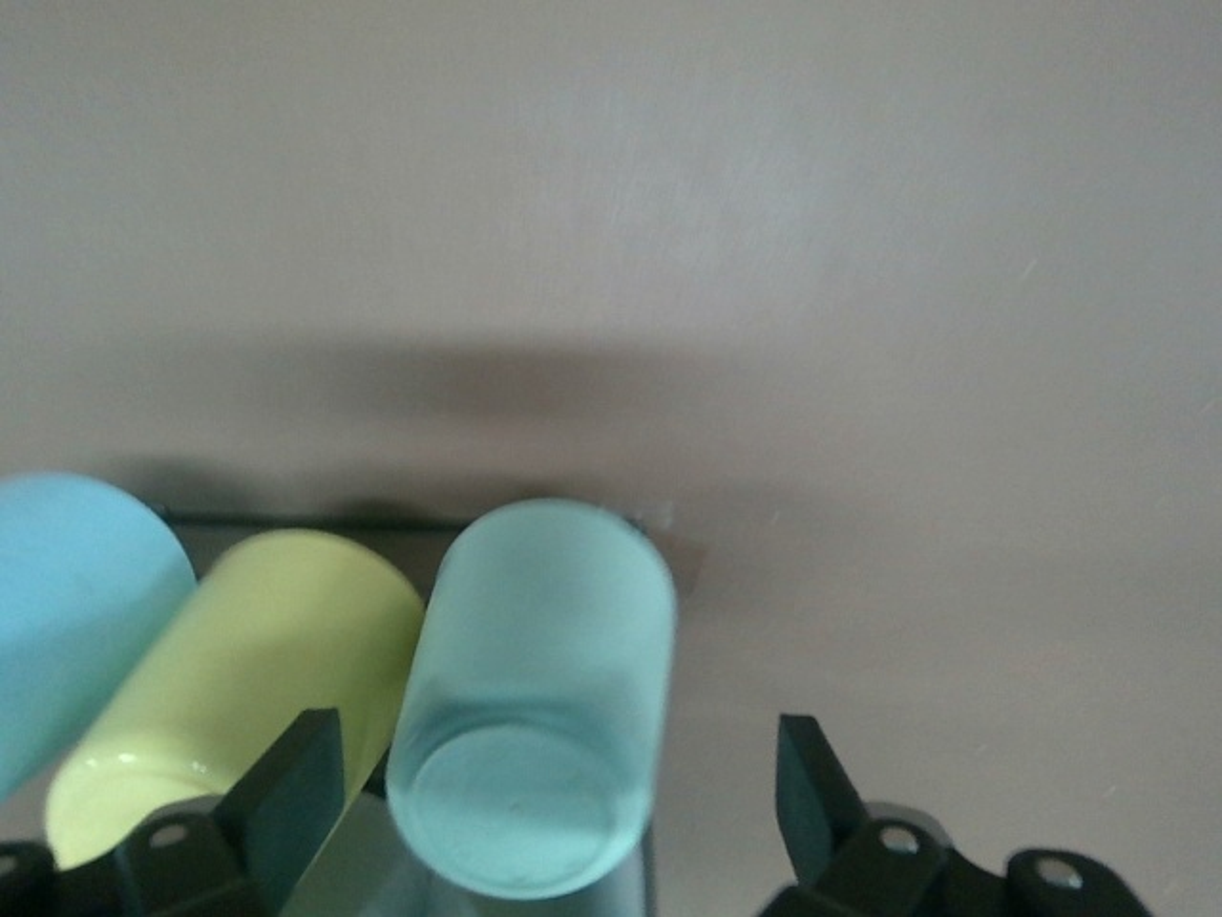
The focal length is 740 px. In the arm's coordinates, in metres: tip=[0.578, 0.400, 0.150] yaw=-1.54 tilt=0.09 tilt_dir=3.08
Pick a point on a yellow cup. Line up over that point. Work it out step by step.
Yellow cup: pixel (298, 621)
Going straight down, the gripper lands at: (567, 730)
Offset right in the image ≈ -0.074 m
Offset up in the image ≈ 0.011 m
Image right, in the arm's axes = (cos(yaw), sin(yaw)) = (cos(-1.54), sin(-1.54)) = (0.031, -1.000)
Image up, in the arm's axes = (-sin(yaw), cos(yaw)) = (1.000, 0.031)
Move = offset right × image right + offset up × image up = -0.074 × (0.031, -1.000) + 0.011 × (1.000, 0.031) = (0.009, 0.074) m
Goal = tip + move = (0.578, 0.400) + (0.009, 0.074) = (0.587, 0.474) m
Length of the move = √(0.009² + 0.074²) = 0.075 m
Lined up already (within 0.02 m)? 0.075 ≥ 0.02, so no
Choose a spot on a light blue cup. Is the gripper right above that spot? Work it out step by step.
Light blue cup: pixel (96, 574)
Going straight down, the gripper lands at: (567, 730)
Offset right in the image ≈ -0.134 m
Offset up in the image ≈ 0.022 m
Image right, in the arm's axes = (cos(yaw), sin(yaw)) = (cos(-1.54), sin(-1.54)) = (0.031, -1.000)
Image up, in the arm's axes = (-sin(yaw), cos(yaw)) = (1.000, 0.031)
Move = offset right × image right + offset up × image up = -0.134 × (0.031, -1.000) + 0.022 × (1.000, 0.031) = (0.018, 0.135) m
Goal = tip + move = (0.578, 0.400) + (0.018, 0.135) = (0.596, 0.535) m
Length of the move = √(0.018² + 0.135²) = 0.136 m
Lined up (within 0.02 m)? 0.136 ≥ 0.02, so no
